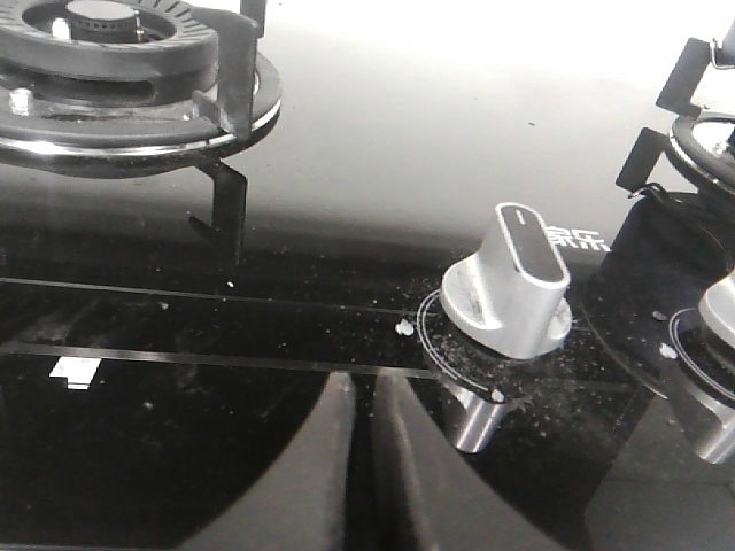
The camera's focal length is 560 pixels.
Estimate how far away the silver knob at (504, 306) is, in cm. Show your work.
Real size ≈ 3.8 cm
Edge pixels: (478, 341), (553, 244)
Size in pixels = √((553 − 478)² + (341 − 244)²) = 123 px
Depth = focal length × real size / size in pixels = 560 × 3.8 / 123 = 17.3 cm
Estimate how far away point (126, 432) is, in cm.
14.2
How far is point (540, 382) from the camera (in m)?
0.181
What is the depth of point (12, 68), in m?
0.262
